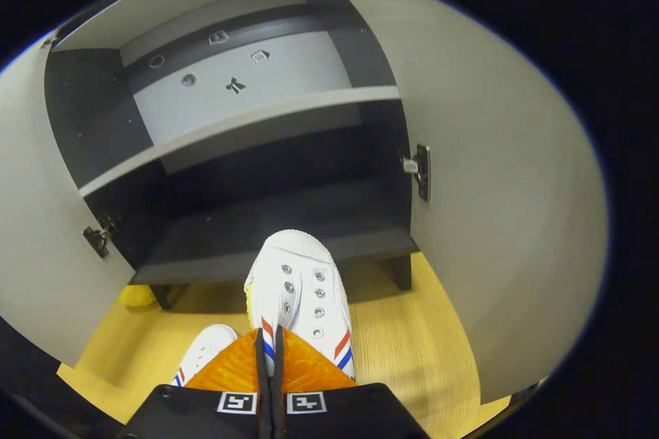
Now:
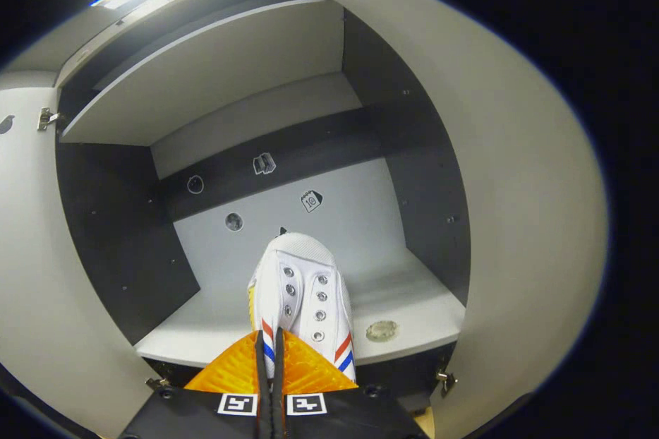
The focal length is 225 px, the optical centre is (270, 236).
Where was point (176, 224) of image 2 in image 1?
[136, 95]
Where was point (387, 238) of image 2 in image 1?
[334, 90]
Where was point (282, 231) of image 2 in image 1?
[232, 84]
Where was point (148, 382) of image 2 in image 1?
[87, 232]
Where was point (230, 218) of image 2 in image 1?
[186, 78]
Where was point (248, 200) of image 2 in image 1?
[202, 63]
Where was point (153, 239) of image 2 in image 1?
[114, 106]
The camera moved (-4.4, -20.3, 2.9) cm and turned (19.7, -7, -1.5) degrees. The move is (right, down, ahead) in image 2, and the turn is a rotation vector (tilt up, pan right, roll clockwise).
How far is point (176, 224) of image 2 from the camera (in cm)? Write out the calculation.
Match in image 1: (136, 95)
Lens distortion: too large to triangulate
Depth by eye ≈ 48.3 cm
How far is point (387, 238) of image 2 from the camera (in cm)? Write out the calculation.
Match in image 1: (334, 90)
Lens distortion: too large to triangulate
Depth by eye ≈ 39.7 cm
